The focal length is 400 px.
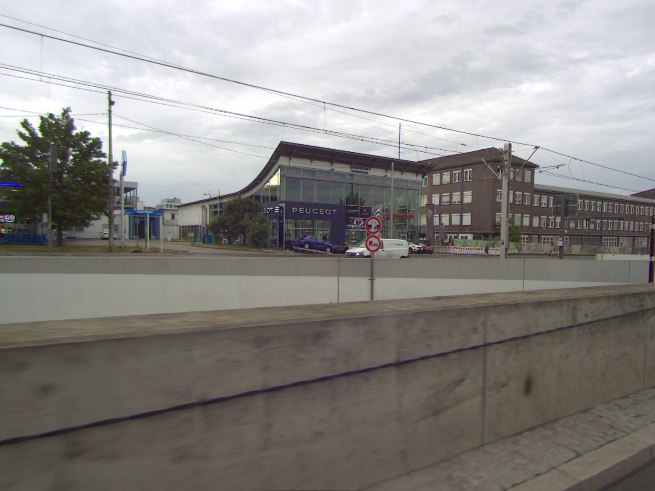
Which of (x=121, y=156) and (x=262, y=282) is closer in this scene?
(x=262, y=282)

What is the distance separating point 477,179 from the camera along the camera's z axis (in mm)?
71709

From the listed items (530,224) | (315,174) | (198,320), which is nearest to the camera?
(198,320)

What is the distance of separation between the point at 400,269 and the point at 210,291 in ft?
23.4

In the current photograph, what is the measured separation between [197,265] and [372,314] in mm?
6387

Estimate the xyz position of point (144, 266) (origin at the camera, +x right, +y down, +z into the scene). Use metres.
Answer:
(-4.74, 0.51, 10.23)

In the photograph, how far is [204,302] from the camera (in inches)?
437

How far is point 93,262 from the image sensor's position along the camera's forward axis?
378 inches

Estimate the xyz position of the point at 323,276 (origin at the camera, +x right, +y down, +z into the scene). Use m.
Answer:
(-0.14, 0.97, 13.16)

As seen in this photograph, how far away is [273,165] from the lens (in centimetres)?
4740

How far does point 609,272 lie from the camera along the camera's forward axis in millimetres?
23686

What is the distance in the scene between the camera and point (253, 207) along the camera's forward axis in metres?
44.8

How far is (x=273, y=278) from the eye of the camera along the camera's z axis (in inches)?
480

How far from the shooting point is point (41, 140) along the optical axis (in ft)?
95.3

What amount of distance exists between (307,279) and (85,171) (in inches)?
1052

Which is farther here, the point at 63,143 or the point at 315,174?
the point at 315,174

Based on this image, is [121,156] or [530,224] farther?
[530,224]

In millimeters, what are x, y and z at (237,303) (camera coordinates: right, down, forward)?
(-2624, 1622, 11622)

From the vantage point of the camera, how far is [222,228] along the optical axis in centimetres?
4461

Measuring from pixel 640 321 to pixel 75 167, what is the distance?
3431 cm

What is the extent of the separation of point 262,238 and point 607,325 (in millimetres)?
39934

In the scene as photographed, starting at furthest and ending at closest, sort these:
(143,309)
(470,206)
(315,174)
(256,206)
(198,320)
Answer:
(470,206)
(315,174)
(256,206)
(198,320)
(143,309)

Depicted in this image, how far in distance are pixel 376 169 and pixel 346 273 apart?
141ft
